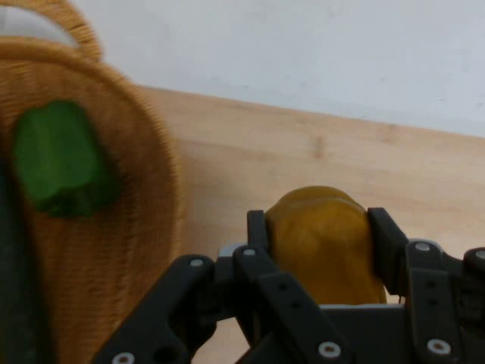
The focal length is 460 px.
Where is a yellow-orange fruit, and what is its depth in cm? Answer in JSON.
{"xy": [326, 246], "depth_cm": 17.1}
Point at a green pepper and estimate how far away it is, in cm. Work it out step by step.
Position in the image: (61, 159)
Endpoints: (30, 109), (90, 215)
Size in pixels = √((90 - 30)² + (215 - 109)²) = 122 px
Actual size ≈ 9.3 cm
Distance from the camera = focal length · actual size / size in pixels = 460 · 9.3 / 122 = 35.1 cm
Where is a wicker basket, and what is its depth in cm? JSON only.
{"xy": [144, 227], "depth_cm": 37.7}
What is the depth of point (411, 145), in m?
0.401
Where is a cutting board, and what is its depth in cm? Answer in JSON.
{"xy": [303, 159], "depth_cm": 39.3}
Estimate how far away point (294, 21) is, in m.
0.443
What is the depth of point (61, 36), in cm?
42.6
